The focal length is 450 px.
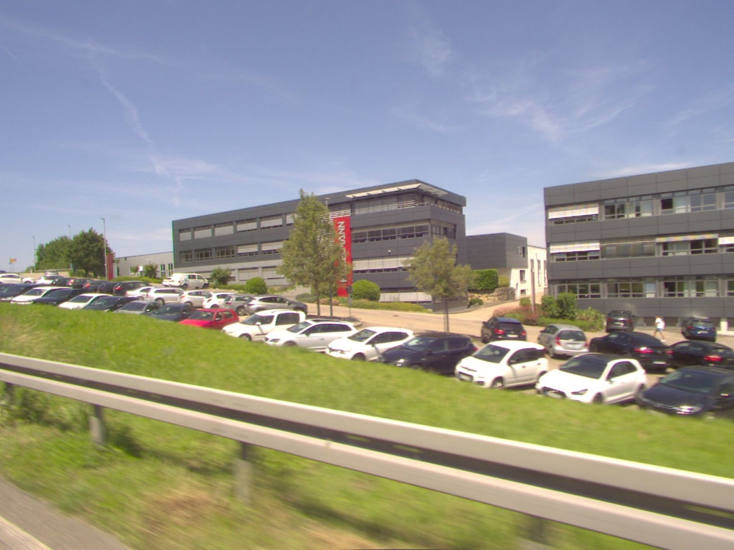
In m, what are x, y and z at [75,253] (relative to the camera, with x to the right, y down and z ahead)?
(-50.07, -3.51, 80.91)

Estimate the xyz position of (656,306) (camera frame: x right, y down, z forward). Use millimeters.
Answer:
(23640, 2507, 35353)

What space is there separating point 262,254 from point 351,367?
5732 cm

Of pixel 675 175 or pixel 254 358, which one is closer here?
pixel 254 358

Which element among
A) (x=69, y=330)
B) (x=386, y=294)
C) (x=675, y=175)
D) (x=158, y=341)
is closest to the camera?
(x=158, y=341)

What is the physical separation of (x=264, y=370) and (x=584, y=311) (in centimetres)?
3313

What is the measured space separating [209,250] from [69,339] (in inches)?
2414

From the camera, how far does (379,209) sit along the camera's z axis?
55.1 m

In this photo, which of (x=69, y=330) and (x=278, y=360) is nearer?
(x=278, y=360)

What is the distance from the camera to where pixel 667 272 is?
34915 mm

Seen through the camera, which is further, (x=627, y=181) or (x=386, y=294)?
(x=386, y=294)

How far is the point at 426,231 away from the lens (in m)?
47.5

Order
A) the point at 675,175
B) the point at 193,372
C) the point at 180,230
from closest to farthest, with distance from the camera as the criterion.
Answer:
1. the point at 193,372
2. the point at 675,175
3. the point at 180,230

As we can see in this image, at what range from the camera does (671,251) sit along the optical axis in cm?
3497

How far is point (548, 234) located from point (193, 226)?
56.3 metres

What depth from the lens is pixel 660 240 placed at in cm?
3536

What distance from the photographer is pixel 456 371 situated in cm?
1538

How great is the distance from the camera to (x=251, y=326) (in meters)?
21.5

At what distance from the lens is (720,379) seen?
1217 centimetres

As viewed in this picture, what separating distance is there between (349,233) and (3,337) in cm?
4365

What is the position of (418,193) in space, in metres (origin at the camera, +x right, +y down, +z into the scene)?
(6.16, -9.26, 53.12)

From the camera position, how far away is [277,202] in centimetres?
6373

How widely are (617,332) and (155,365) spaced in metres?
33.1
